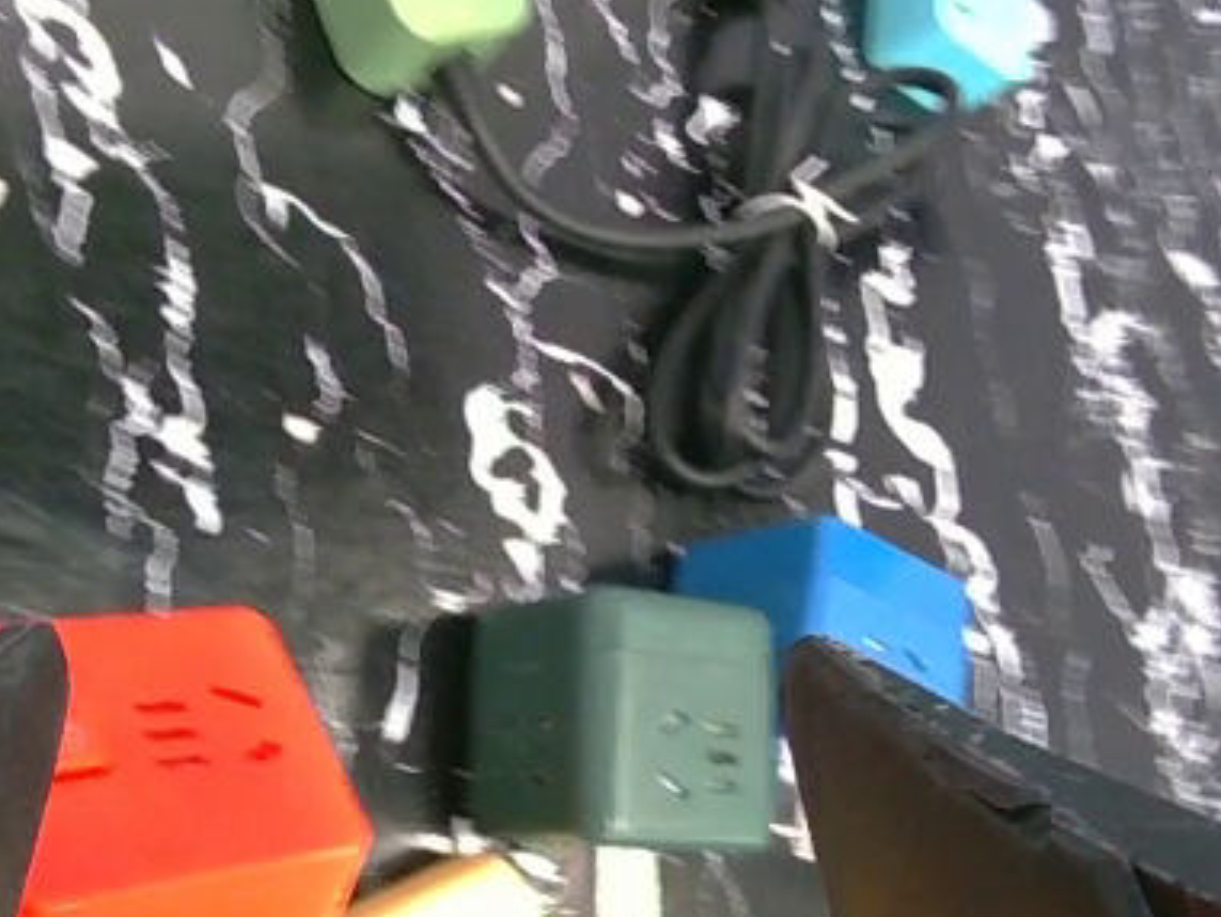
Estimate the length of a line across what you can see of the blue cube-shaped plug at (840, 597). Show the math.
Physical span ≈ 7.6 cm
Opposite edges: (681, 559), (962, 626)
Apparent span = √((962 - 681)² + (626 - 559)²) = 289 px
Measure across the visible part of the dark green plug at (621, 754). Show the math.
Physical span ≈ 5.5 cm
Opposite edges: (621, 591), (621, 844)
Apparent span = 844 - 591 = 253 px
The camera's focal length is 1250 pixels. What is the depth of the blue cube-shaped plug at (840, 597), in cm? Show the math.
Distance from the camera = focal length · physical span / apparent span = 1250 · 7.6 / 289 = 32.9 cm
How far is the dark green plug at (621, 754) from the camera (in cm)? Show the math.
Distance from the camera = focal length · physical span / apparent span = 1250 · 5.5 / 253 = 27.2 cm
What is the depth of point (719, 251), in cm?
38.3
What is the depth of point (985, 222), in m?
0.476
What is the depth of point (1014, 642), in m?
0.438
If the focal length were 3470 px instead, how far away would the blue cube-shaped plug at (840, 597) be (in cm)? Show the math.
Distance from the camera = focal length · physical span / apparent span = 3470 · 7.6 / 289 = 91.3 cm
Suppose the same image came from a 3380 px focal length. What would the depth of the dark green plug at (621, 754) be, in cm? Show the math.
Distance from the camera = focal length · physical span / apparent span = 3380 · 5.5 / 253 = 73.5 cm
